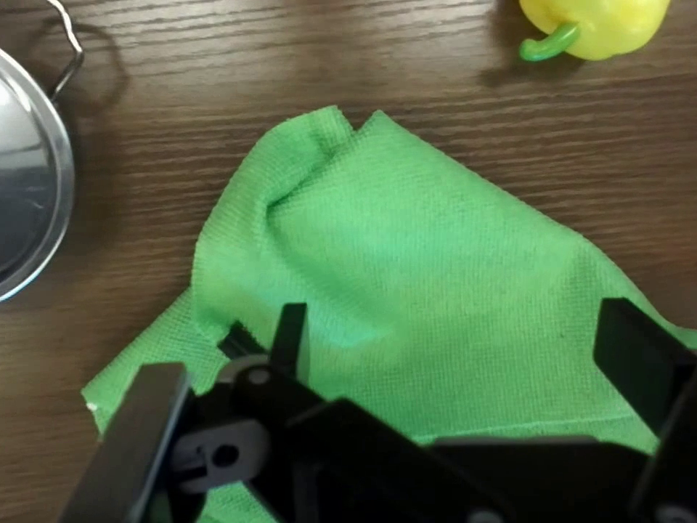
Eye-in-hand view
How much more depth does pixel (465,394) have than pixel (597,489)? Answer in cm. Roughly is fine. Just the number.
15
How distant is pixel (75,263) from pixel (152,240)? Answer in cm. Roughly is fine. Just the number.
3
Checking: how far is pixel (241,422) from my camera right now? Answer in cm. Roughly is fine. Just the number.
11
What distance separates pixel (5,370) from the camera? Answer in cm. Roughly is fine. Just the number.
25
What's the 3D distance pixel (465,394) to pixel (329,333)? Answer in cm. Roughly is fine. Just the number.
7
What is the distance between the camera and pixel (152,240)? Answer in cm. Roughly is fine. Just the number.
24
